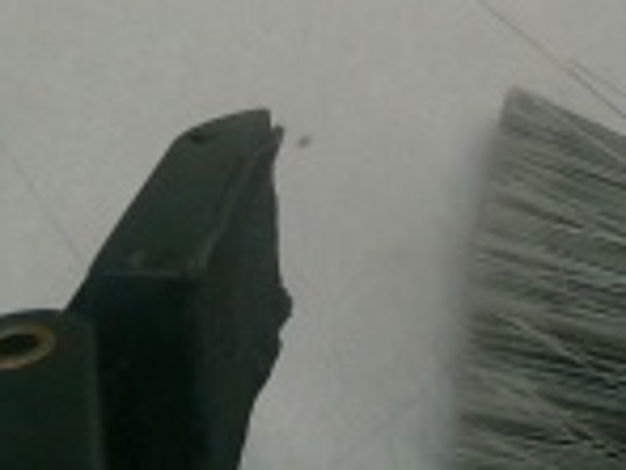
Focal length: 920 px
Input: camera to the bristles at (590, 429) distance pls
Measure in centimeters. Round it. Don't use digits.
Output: fourteen centimetres
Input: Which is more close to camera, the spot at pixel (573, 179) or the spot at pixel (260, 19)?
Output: the spot at pixel (573, 179)
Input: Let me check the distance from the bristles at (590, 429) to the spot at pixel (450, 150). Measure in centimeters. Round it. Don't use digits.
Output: six centimetres
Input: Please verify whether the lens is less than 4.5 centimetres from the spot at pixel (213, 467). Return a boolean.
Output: false
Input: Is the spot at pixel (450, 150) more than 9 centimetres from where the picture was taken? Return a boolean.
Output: true
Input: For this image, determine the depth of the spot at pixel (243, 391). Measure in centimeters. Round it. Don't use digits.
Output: eight centimetres
